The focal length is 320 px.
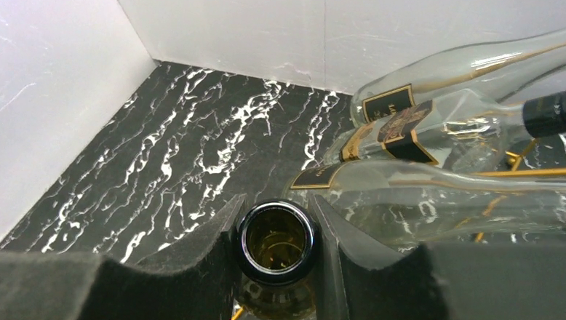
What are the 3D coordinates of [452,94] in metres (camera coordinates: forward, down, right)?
(0.280, -0.058, 0.152)

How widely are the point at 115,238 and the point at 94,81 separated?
32.6 cm

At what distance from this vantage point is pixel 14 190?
0.517m

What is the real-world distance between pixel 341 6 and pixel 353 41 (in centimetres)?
5.3

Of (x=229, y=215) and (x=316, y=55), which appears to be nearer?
(x=229, y=215)

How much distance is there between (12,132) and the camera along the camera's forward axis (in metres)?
0.492

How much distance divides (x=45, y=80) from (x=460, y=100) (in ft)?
1.983

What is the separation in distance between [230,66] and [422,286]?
0.611m

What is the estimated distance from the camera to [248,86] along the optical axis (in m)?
0.583

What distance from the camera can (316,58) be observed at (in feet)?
1.665

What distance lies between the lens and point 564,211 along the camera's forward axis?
0.159 m

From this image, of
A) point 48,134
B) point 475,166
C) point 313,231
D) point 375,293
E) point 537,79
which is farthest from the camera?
point 48,134

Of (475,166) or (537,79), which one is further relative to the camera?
(537,79)

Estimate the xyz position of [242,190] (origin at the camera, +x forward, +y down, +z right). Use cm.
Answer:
(45.5, 4.3, -5.8)

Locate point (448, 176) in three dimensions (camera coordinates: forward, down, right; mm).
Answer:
(223, 12, 117)

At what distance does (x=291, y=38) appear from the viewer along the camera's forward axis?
498mm

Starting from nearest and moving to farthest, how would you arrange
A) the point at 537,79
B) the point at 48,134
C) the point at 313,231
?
the point at 313,231 → the point at 537,79 → the point at 48,134

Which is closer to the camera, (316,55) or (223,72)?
(316,55)

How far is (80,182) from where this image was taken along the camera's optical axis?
0.506 meters

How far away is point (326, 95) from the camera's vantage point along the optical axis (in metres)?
0.542

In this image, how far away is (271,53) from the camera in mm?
539

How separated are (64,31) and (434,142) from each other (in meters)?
0.591

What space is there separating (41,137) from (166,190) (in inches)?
10.23
